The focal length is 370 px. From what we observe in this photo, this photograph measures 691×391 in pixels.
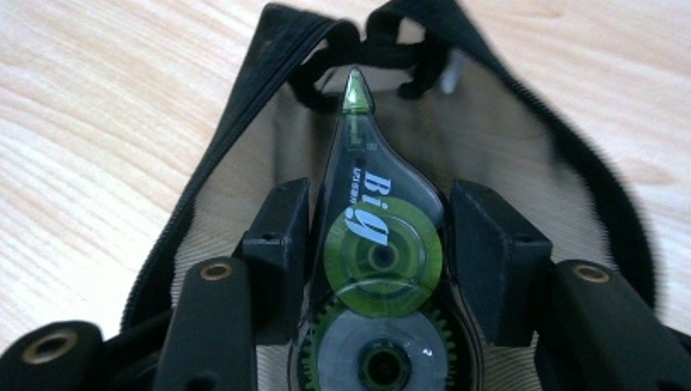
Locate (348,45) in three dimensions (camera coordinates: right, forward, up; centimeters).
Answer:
(0.1, 14.7, 6.0)

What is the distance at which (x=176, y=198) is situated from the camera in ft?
0.57

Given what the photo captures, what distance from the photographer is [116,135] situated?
0.611 ft

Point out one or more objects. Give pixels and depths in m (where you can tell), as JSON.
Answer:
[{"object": "correction tape dispenser", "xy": [374, 245], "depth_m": 0.082}, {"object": "black mesh pouch", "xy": [526, 142]}]

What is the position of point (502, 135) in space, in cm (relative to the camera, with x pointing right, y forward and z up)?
(7.0, 16.6, 2.7)

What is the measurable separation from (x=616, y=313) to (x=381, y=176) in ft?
0.17

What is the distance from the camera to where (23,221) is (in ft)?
0.58

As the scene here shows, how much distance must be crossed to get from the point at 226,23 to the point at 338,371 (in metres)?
0.19

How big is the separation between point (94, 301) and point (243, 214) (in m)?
0.07

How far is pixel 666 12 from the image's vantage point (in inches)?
6.96

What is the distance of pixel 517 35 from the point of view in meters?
0.18

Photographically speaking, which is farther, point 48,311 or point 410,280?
point 48,311

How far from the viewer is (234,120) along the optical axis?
102mm

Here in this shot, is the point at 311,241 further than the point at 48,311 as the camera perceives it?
No

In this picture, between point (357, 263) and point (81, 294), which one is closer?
point (357, 263)

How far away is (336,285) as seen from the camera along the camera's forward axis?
8.0 cm

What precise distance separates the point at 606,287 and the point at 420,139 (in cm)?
11.4

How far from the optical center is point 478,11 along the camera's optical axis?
188 mm
